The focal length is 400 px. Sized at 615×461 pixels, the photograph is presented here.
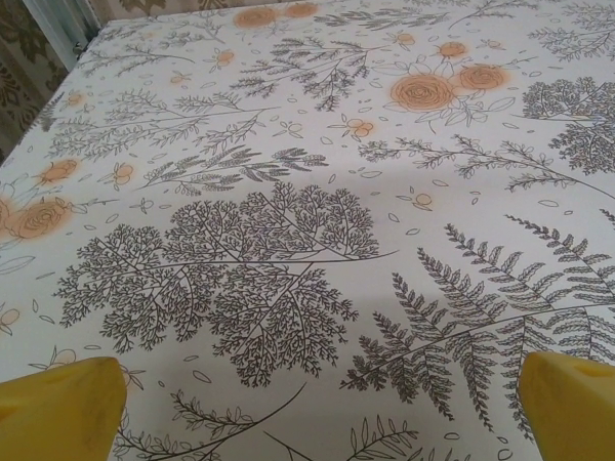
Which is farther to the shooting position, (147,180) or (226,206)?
(147,180)

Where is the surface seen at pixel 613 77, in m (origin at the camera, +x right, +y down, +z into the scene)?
(0.190, -0.095, 0.242)

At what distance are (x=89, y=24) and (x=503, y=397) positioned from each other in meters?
0.502

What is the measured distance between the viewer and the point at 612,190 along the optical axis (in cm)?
19.0

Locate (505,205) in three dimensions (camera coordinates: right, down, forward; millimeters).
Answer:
(97, -12, 193)

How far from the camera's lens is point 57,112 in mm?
296

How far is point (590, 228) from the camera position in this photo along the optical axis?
179mm

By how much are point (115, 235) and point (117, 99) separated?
5.34 inches

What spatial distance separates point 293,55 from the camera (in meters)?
0.304

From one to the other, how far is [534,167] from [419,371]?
12.8 centimetres

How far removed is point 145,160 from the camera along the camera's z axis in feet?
0.814

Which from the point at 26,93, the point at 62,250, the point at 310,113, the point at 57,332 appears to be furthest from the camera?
the point at 26,93

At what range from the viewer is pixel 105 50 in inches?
13.79

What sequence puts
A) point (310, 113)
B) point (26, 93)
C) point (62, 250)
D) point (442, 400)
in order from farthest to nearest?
point (26, 93) → point (310, 113) → point (62, 250) → point (442, 400)

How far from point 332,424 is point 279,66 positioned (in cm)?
24.9

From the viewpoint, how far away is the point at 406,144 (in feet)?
0.746

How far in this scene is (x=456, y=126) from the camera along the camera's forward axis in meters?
0.232

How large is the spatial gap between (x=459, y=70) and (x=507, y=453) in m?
0.231

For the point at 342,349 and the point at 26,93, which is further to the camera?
the point at 26,93

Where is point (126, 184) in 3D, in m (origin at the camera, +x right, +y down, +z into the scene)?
(-0.107, -0.027, 0.236)

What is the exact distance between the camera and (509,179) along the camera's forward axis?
0.202 meters

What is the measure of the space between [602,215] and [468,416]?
117 mm

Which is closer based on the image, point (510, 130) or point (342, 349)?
point (342, 349)
